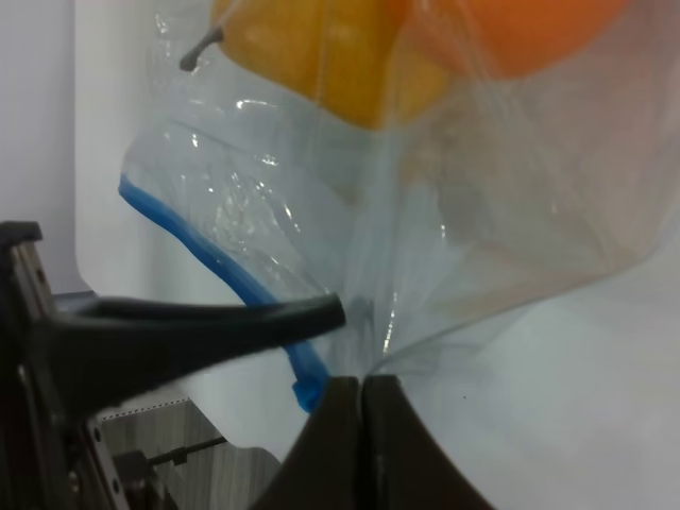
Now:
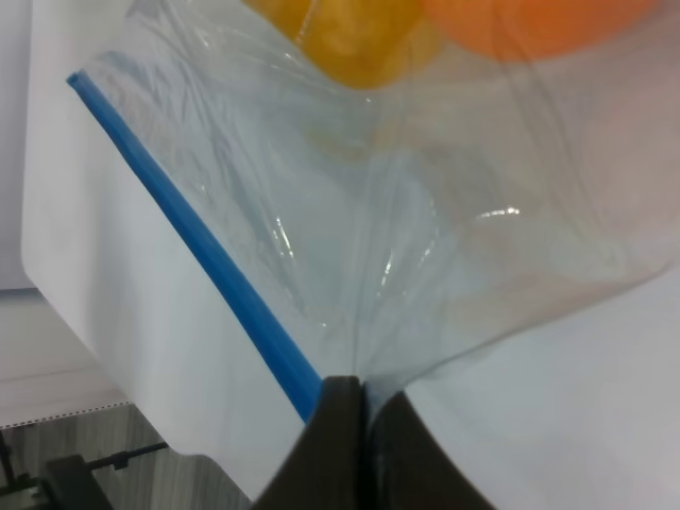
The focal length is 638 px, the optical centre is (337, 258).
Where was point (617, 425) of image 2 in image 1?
[676, 408]
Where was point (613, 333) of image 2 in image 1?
[668, 314]
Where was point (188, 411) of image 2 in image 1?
[242, 406]
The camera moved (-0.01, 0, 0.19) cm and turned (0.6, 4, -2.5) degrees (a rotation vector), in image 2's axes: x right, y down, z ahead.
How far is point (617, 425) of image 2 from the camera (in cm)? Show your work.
Same point in image 1: (676, 408)
Lens distortion: small
Corrected for the turn = (676, 408) rotated by (-0.6, -4, 2.5) degrees = (615, 423)
Shift in x = 615 - 617 = -2 px, too small to triangulate
Depth ≈ 20.8 cm
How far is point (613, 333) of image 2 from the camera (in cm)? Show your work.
Same point in image 1: (668, 314)
Lens distortion: small
Corrected for the turn = (668, 314) rotated by (-0.6, -4, 2.5) degrees = (611, 332)
Shift in x = 611 - 613 = -2 px, too small to triangulate
Depth ≈ 20.8 cm
